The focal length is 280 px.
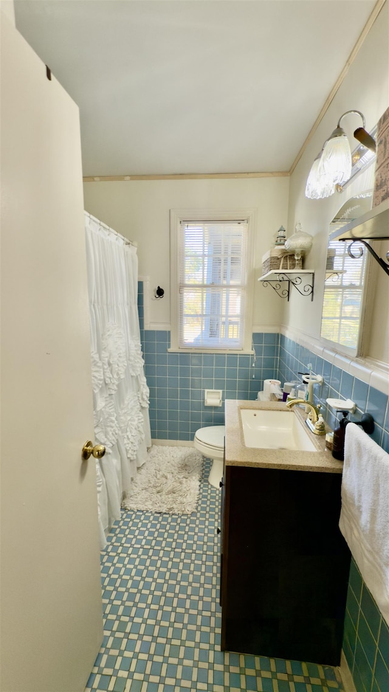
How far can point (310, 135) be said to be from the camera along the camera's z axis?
1.82 metres

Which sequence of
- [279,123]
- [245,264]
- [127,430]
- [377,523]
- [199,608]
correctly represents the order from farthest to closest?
[245,264]
[127,430]
[279,123]
[199,608]
[377,523]

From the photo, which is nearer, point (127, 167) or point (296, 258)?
point (296, 258)

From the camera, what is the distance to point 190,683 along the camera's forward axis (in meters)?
1.11

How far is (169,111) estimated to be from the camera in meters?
1.64

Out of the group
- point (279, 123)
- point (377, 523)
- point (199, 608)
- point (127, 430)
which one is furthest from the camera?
point (127, 430)

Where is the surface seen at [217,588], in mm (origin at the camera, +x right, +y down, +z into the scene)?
(119, 1264, 1478)

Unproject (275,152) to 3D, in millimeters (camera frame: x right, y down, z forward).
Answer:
(587, -1407, 2068)

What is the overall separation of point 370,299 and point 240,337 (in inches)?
63.5

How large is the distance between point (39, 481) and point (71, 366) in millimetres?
313

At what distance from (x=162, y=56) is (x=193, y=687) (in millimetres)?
2631

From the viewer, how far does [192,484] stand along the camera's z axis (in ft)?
7.29

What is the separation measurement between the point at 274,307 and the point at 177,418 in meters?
1.38

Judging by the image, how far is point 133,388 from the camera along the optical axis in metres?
2.32

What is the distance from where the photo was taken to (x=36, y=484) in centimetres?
70

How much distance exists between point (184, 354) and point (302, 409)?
1.30 m

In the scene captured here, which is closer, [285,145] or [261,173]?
[285,145]

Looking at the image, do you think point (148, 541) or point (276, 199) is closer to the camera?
point (148, 541)

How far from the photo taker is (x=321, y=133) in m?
1.63

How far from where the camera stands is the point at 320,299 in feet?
5.11

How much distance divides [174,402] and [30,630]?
6.77ft

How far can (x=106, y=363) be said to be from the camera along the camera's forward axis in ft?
5.74

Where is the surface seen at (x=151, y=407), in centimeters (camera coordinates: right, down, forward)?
(-42, 60, 277)
